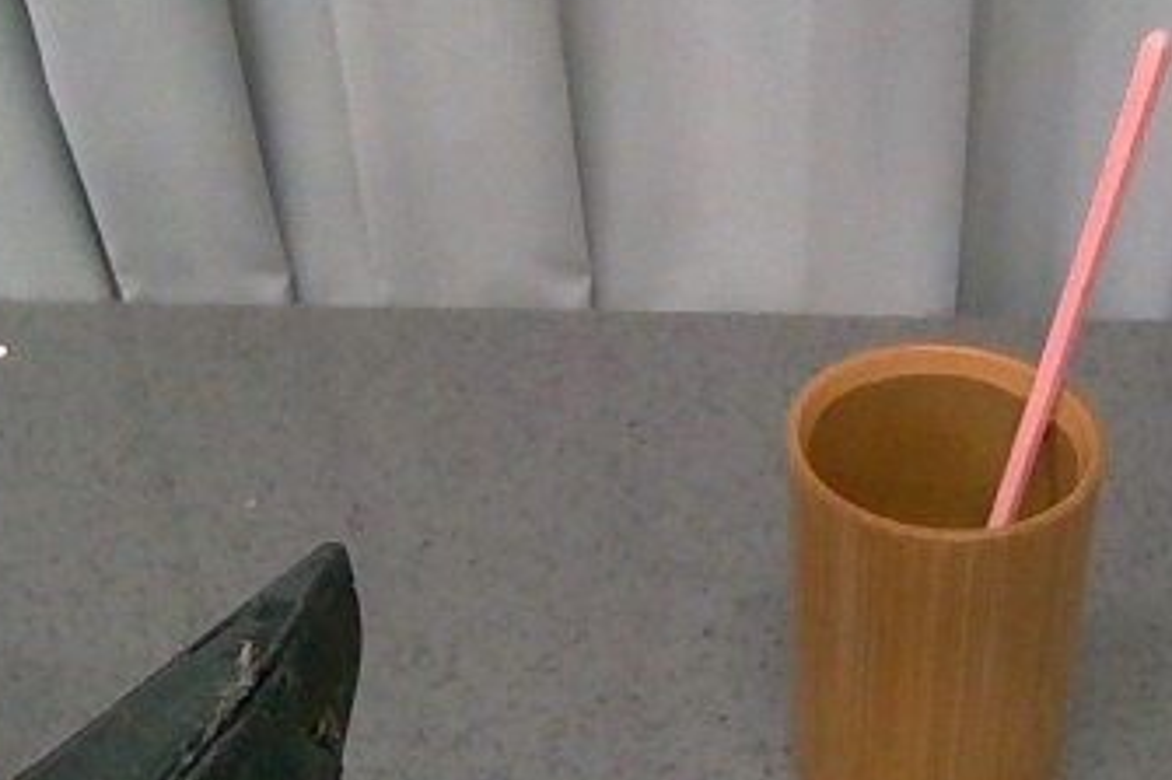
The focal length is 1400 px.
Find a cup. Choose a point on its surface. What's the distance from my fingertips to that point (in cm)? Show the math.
Where the fingertips would meet: at (896, 581), depth ≈ 10.0 cm
Cup: at (939, 627), depth ≈ 34.6 cm
Forward = object depth - fingertip depth = 34.6 - 10.0 = 24.6 cm
Right of the fingertips ≈ 3.0 cm
Down from the fingertips ≈ 6.7 cm
Straight-line distance = √(forward² + right² + down²) = √(24.6² + 3.0² + 6.7²) = 25.7 cm
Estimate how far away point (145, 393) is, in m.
0.594
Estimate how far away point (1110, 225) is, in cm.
36.9
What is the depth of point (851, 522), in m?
0.341
